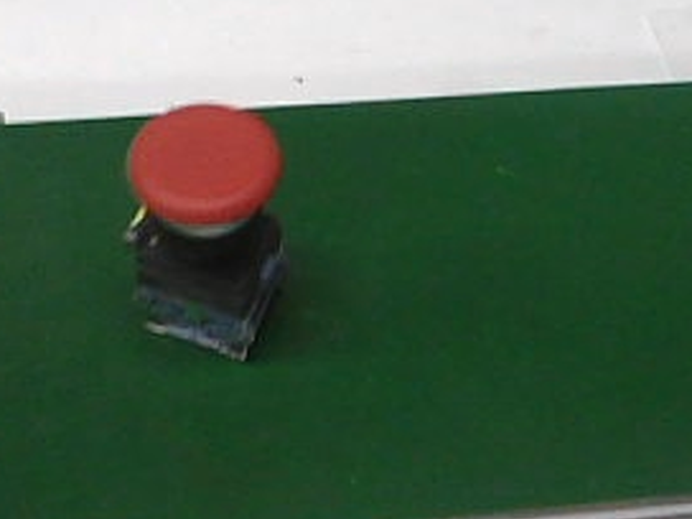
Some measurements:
Depth-wise, of the red button at (204, 164) and the green conveyor belt at (555, 293), the nearer is the red button.
The true width of the red button at (204, 164) is 4 cm.
